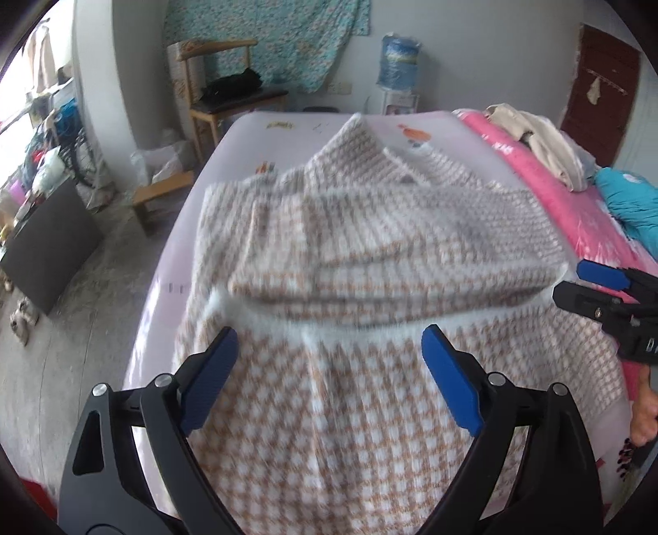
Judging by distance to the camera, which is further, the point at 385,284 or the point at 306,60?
the point at 306,60

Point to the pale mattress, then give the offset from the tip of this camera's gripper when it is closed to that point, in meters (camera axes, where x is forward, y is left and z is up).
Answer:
(255,136), offset (0.293, 0.143, 0.276)

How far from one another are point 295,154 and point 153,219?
2.959 feet

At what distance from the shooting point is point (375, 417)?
0.437 feet

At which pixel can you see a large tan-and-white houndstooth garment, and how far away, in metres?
(370, 255), 0.201 metres

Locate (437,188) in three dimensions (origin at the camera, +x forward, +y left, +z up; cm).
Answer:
(27.4, -12.8, 8.9)

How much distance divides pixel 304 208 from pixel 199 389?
7.31 inches

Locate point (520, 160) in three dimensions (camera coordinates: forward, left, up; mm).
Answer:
(405, -419, 225)

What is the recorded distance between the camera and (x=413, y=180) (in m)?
0.313

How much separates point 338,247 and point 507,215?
0.751ft

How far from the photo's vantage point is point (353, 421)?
5.19 inches

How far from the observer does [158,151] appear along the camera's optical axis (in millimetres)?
1010

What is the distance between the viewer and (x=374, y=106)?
150.3cm

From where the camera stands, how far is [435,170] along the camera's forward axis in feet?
1.096

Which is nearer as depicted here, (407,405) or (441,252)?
(407,405)

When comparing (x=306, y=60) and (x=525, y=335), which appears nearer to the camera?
(x=525, y=335)

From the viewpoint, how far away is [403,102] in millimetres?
1350

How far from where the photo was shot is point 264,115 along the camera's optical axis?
0.500 meters

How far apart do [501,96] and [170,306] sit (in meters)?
2.468
